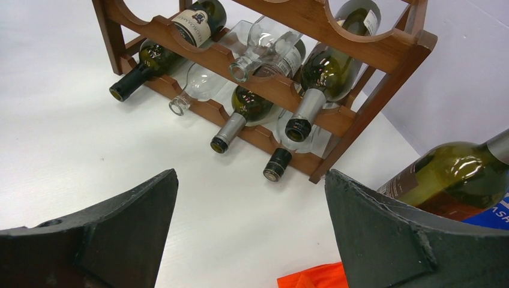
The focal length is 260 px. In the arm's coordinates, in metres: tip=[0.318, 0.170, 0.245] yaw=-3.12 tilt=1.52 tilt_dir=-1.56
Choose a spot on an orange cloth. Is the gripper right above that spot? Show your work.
Orange cloth: pixel (324, 276)
Spot straight below the gripper: (211, 263)
Gap right in the image ≈ 0.151 m
Gap up in the image ≈ -0.012 m
Image right, in the arm's axes = (cos(yaw), sin(yaw)) = (cos(-3.12), sin(-3.12)) = (-1.000, -0.022)
Image up, in the arm's axes = (-sin(yaw), cos(yaw)) = (0.022, -1.000)
Move = gap right · image right + gap up · image up = 0.151 · (-1.000, -0.022) + (-0.012) · (0.022, -1.000) = (-0.151, 0.009) m
Target = tip + move = (0.318, 0.170) + (-0.151, 0.009) = (0.167, 0.179) m
Length of the move = √((-0.151)² + 0.009²) = 0.151 m
Lined up (within 0.02 m)? 0.151 ≥ 0.02, so no
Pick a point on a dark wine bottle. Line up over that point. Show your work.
Dark wine bottle: pixel (200, 21)
Spot straight below the gripper: (211, 263)
Gap right in the image ≈ -0.067 m
Gap up in the image ≈ 0.419 m
Image right, in the arm's axes = (cos(yaw), sin(yaw)) = (cos(-3.12), sin(-3.12)) = (-1.000, -0.022)
Image up, in the arm's axes = (-sin(yaw), cos(yaw)) = (0.022, -1.000)
Move = gap right · image right + gap up · image up = -0.067 · (-1.000, -0.022) + 0.419 · (0.022, -1.000) = (0.076, -0.418) m
Target = tip + move = (0.318, 0.170) + (0.076, -0.418) = (0.394, -0.248) m
Length of the move = √(0.076² + (-0.418)²) = 0.425 m
Lined up already (within 0.02 m)? 0.425 ≥ 0.02, so no
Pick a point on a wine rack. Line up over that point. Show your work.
Wine rack: pixel (393, 51)
Spot straight below the gripper: (211, 263)
Gap right in the image ≈ 0.137 m
Gap up in the image ≈ 0.144 m
Image right, in the arm's axes = (cos(yaw), sin(yaw)) = (cos(-3.12), sin(-3.12)) = (-1.000, -0.022)
Image up, in the arm's axes = (-sin(yaw), cos(yaw)) = (0.022, -1.000)
Move = gap right · image right + gap up · image up = 0.137 · (-1.000, -0.022) + 0.144 · (0.022, -1.000) = (-0.134, -0.147) m
Target = tip + move = (0.318, 0.170) + (-0.134, -0.147) = (0.184, 0.023) m
Length of the move = √((-0.134)² + (-0.147)²) = 0.199 m
Lined up already (within 0.02 m)? 0.199 ≥ 0.02, so no
